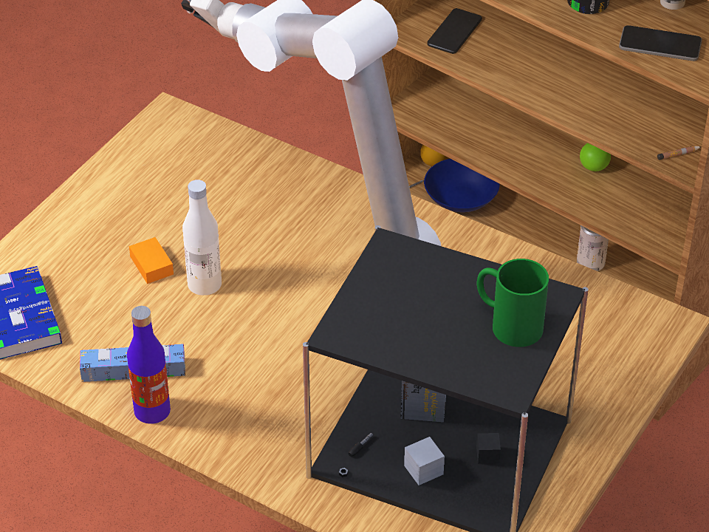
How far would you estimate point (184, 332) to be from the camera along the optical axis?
10.212 ft

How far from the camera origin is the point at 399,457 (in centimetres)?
290.4

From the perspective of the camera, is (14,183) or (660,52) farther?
(14,183)

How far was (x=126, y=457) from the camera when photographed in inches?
162.21

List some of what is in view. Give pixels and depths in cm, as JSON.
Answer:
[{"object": "block", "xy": [151, 260], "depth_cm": 320.0}]

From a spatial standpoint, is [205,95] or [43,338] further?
[205,95]

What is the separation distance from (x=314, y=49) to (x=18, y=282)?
2.293 feet

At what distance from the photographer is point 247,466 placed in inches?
114.36

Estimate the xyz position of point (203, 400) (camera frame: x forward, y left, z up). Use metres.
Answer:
(3.003, 0.250, -0.223)

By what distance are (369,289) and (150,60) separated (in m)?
2.54

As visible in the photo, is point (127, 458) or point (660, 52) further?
point (127, 458)

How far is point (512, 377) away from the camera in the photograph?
8.618 feet

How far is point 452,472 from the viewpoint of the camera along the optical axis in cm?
288.3

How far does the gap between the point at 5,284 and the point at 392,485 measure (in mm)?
792

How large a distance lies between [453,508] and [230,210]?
0.79m

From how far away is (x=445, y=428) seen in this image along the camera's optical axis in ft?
9.67

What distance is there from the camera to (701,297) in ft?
13.23

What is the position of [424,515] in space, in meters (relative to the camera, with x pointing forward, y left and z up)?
(2.834, -0.109, -0.389)
